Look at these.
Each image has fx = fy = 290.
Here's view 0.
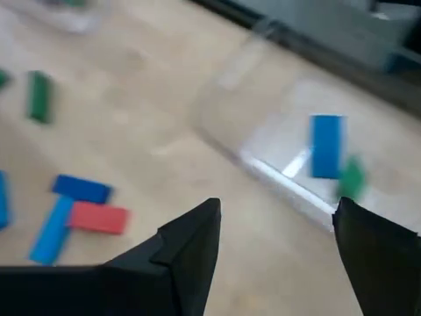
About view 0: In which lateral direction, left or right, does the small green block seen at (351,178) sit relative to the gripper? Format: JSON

{"value": "right"}

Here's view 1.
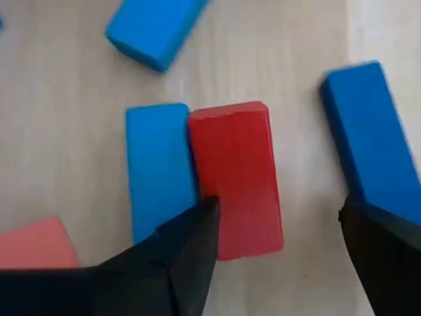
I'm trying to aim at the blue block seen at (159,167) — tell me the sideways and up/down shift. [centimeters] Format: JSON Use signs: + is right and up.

{"right_cm": -4.4, "up_cm": 1.8}

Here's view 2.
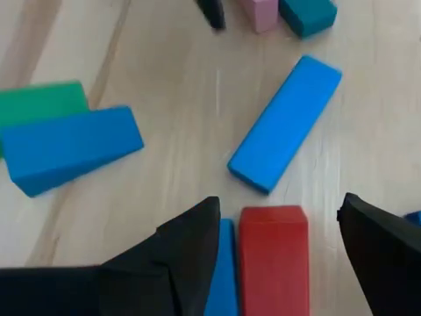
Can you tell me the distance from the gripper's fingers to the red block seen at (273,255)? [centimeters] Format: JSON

{"value_cm": 2.1}

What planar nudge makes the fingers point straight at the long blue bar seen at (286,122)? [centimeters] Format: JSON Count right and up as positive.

{"right_cm": 0.6, "up_cm": 2.3}

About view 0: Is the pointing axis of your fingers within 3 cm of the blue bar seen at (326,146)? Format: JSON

{"value": false}

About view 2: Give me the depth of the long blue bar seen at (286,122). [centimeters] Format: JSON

{"value_cm": 14.3}

